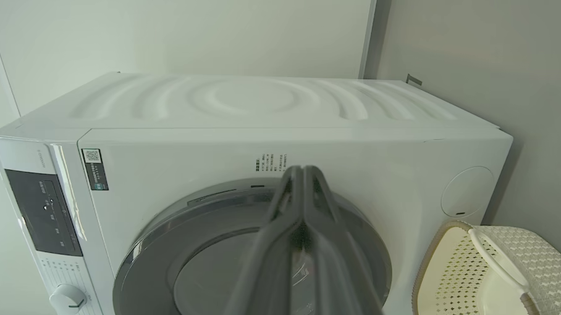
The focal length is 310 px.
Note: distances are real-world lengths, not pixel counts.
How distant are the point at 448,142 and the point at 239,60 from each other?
698 mm

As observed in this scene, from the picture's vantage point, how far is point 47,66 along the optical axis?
92.3 centimetres

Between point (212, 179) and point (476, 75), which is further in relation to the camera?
point (476, 75)

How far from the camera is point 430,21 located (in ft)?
2.58

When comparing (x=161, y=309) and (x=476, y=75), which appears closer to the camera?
(x=161, y=309)

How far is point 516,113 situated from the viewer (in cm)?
51.3

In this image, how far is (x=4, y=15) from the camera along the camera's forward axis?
0.85 m

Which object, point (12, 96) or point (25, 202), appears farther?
point (12, 96)

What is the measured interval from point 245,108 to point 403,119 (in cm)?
28.9

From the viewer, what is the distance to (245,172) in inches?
17.92

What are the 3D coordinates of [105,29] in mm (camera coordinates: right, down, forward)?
(-506, -369, 891)

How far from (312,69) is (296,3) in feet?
0.66

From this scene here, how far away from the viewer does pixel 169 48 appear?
0.93 metres

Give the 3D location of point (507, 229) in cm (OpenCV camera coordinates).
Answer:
(36.0, 11.5, 45.4)

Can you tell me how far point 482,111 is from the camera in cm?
59.5

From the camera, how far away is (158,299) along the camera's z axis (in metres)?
0.49

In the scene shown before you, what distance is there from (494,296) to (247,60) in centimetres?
88.0

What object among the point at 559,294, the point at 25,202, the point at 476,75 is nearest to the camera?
the point at 559,294

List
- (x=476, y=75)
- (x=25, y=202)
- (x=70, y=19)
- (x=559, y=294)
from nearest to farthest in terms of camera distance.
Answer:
1. (x=559, y=294)
2. (x=25, y=202)
3. (x=476, y=75)
4. (x=70, y=19)

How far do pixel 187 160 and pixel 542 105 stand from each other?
1.850 ft

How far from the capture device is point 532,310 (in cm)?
33.1

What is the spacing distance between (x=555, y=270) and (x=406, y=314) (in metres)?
0.32

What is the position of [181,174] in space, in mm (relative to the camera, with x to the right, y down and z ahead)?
(-147, 26, 453)
